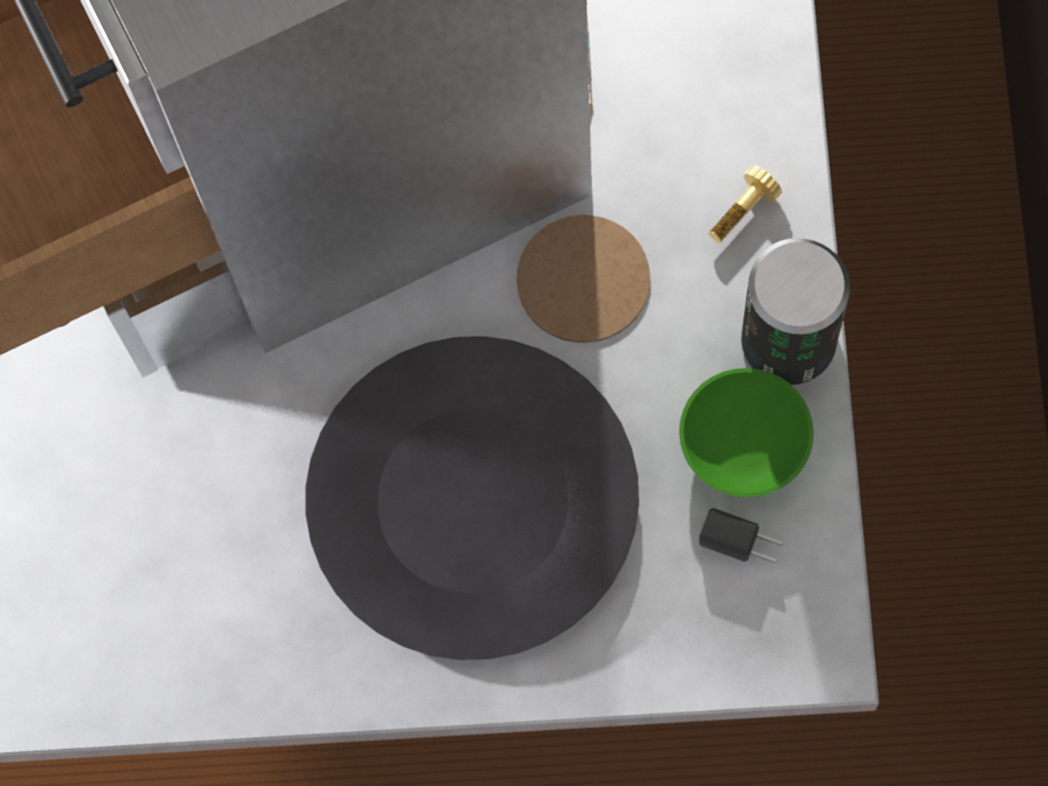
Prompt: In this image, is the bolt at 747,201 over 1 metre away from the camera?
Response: Yep

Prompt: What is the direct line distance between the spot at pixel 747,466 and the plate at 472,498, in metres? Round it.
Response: Approximately 0.2 metres

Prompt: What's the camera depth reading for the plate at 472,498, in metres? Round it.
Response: Approximately 1.9 metres

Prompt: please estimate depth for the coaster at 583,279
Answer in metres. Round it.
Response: Approximately 1.9 metres

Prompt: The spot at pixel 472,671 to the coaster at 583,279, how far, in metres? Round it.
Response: Approximately 0.3 metres

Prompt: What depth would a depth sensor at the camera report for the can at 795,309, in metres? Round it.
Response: Approximately 1.8 metres

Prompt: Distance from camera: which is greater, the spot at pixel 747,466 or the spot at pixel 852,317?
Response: The spot at pixel 852,317

